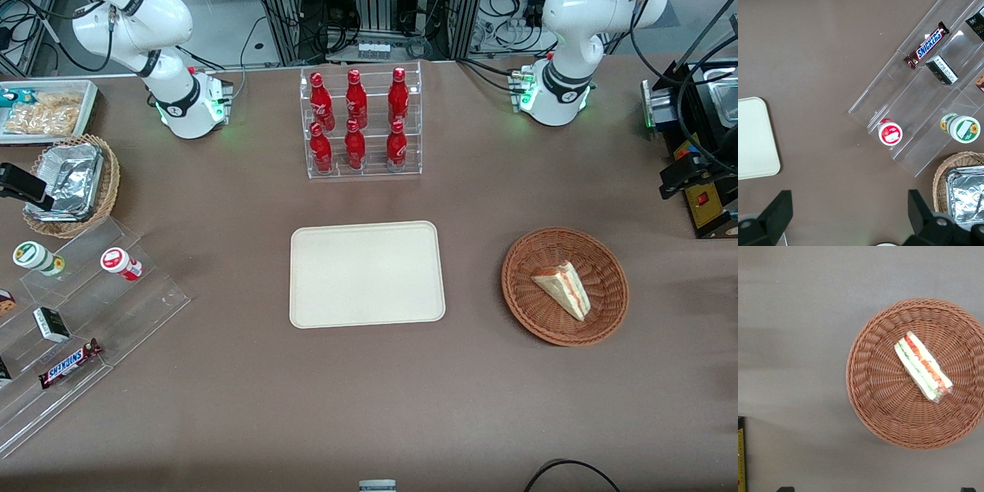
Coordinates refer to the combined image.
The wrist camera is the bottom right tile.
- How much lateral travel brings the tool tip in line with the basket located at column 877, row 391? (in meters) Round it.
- 0.03 meters to the left
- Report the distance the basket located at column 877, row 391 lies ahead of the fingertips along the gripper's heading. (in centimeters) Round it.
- 43 centimeters
